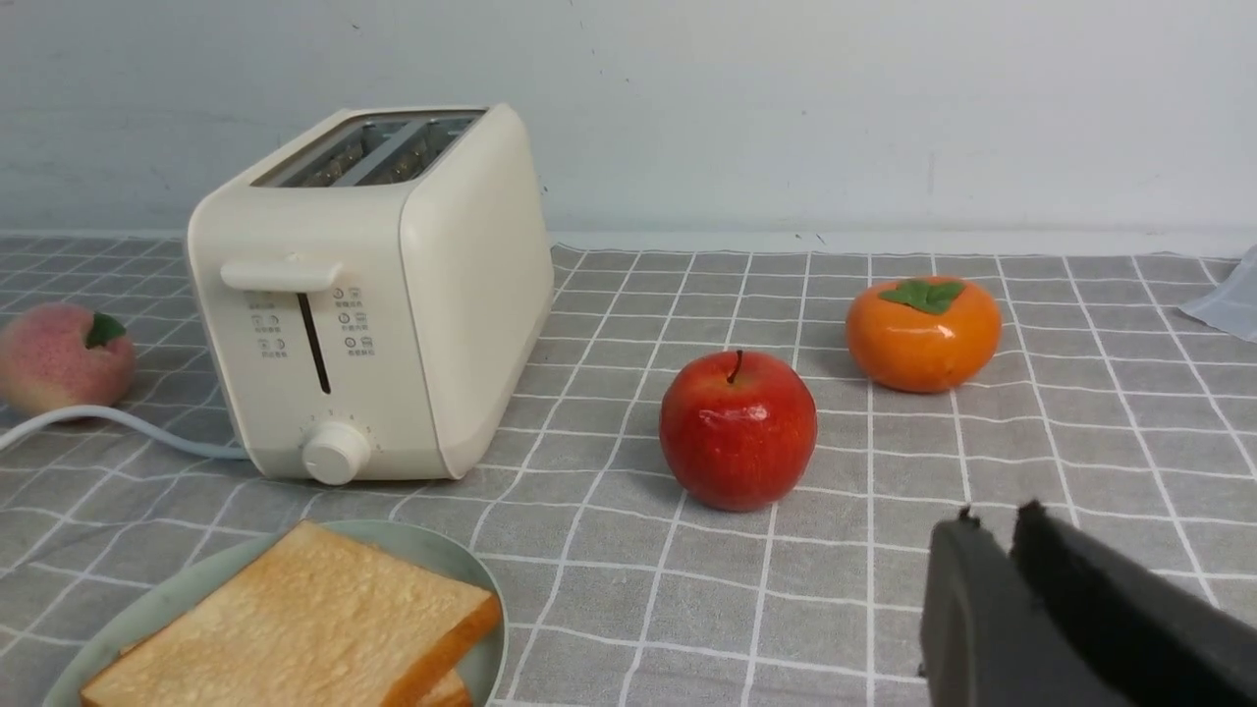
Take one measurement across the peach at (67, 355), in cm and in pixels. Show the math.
Real size ≈ 7.0 cm
Opposite edges: (67, 302), (67, 406)
Apparent size = 406 - 302 = 104 px
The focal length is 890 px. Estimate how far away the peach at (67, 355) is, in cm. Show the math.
Distance from the camera = focal length * real size / apparent size = 890 * 7.0 / 104 = 59.9 cm
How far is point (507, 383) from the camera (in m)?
0.52
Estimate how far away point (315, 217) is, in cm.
41.3
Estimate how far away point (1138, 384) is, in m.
0.54
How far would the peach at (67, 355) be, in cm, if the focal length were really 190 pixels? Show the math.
Distance from the camera = focal length * real size / apparent size = 190 * 7.0 / 104 = 12.8 cm
